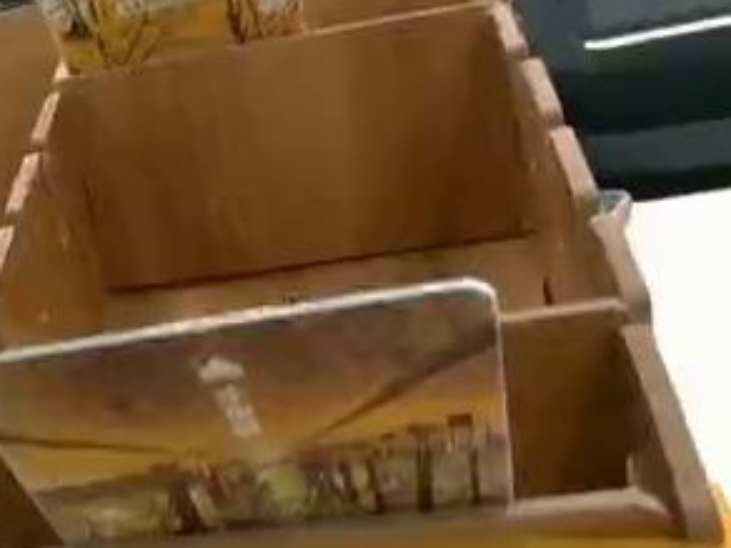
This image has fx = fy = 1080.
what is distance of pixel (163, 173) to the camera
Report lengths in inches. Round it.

10 inches

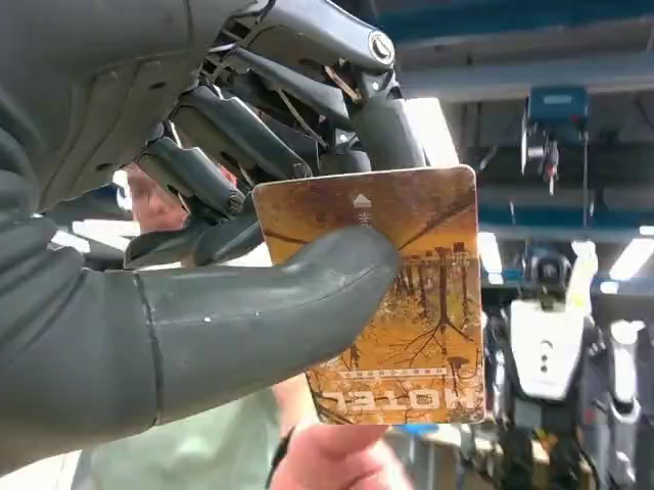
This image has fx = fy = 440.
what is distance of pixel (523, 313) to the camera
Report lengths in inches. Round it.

68 inches

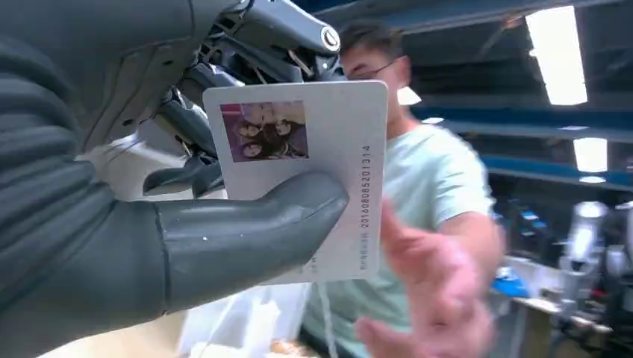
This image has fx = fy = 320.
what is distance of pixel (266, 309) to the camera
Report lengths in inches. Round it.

16 inches

